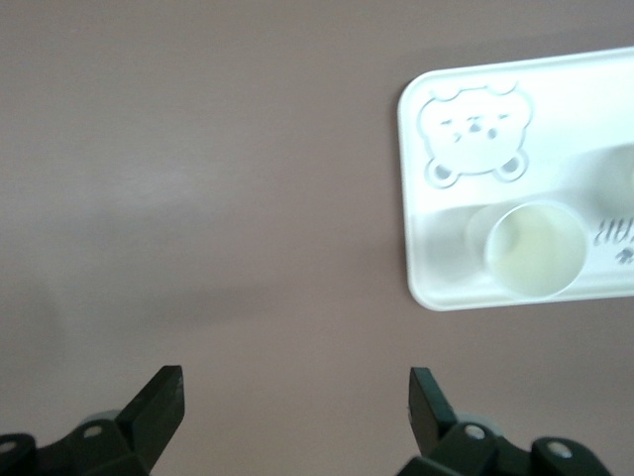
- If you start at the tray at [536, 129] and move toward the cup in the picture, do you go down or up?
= down
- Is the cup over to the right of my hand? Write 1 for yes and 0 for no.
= 1
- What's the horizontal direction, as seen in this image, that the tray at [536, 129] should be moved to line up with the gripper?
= left
